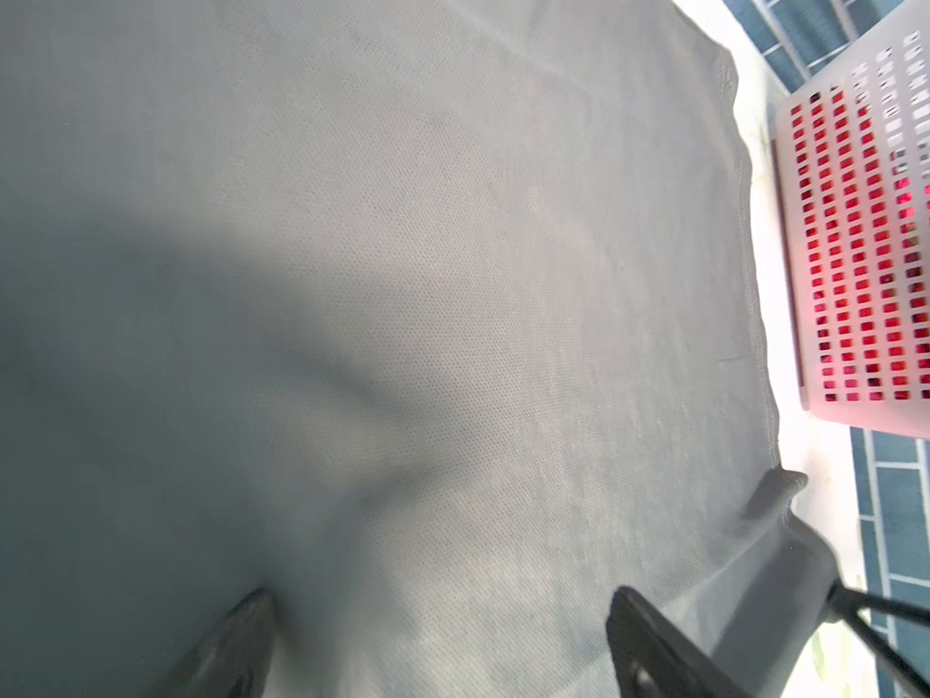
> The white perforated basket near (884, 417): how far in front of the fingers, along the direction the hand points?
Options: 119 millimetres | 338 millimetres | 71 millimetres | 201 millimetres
201 millimetres
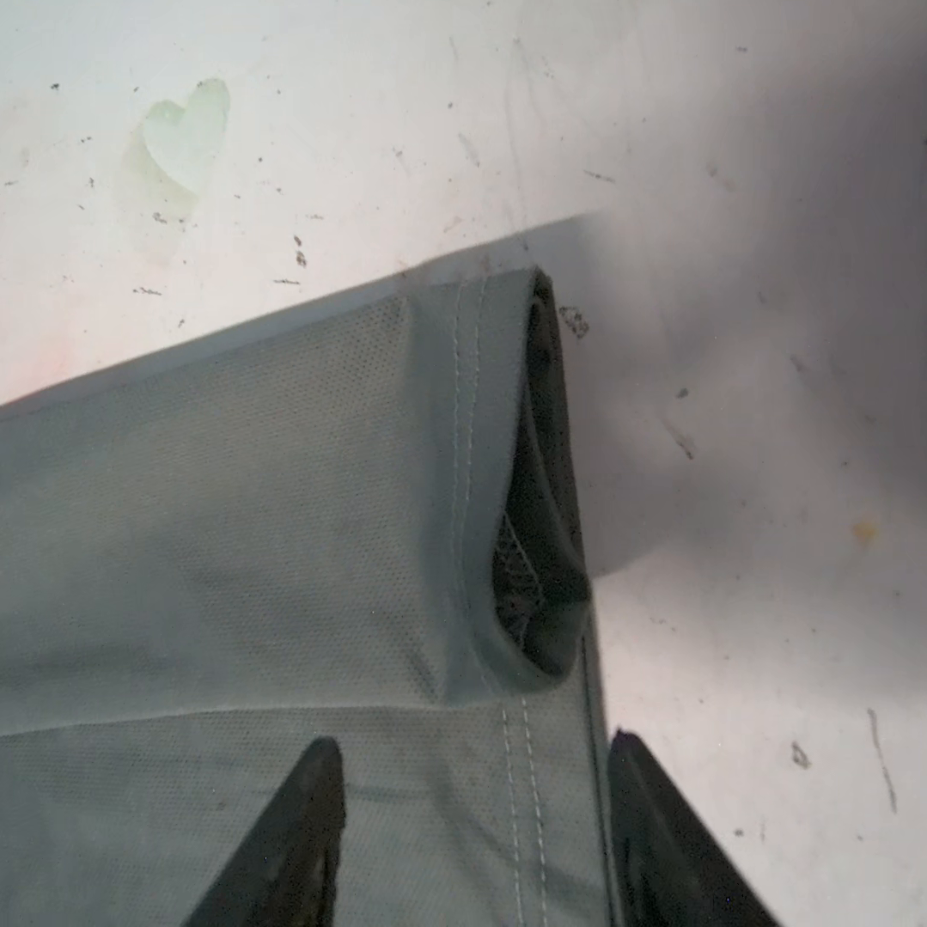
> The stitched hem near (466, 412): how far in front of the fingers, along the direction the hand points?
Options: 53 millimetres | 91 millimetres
53 millimetres
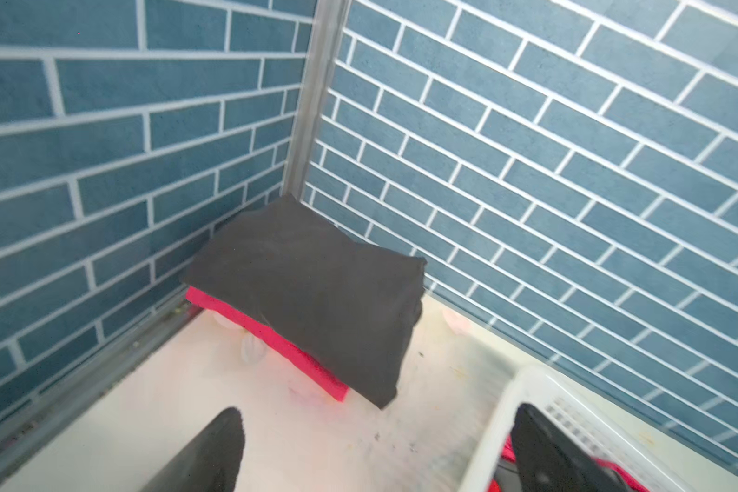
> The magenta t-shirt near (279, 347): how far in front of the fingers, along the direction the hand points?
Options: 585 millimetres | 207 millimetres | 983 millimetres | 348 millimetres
207 millimetres
